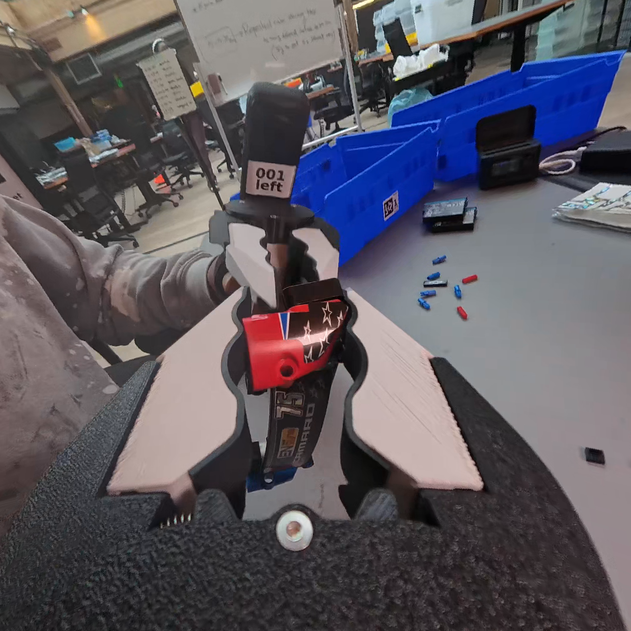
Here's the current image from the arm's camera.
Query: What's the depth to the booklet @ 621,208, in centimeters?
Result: 36 centimeters
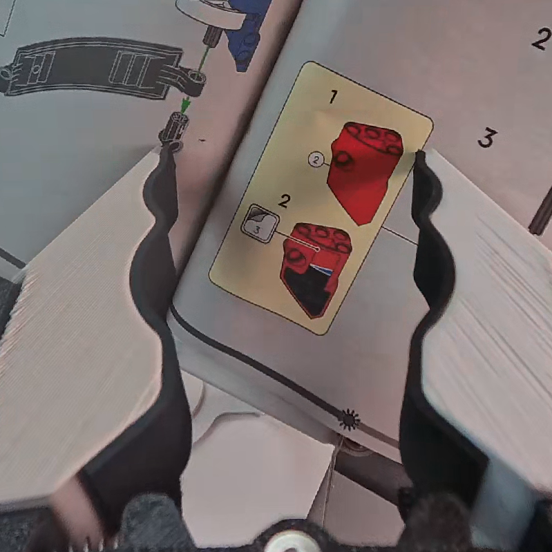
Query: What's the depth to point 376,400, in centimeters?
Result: 16 centimeters
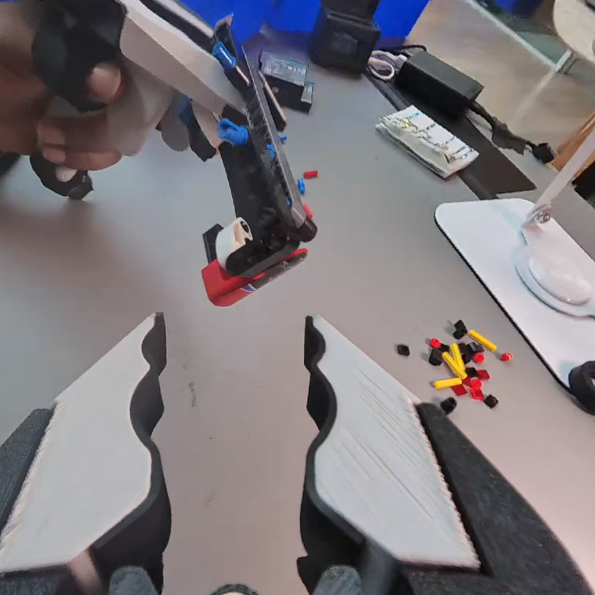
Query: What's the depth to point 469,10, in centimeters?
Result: 414 centimeters
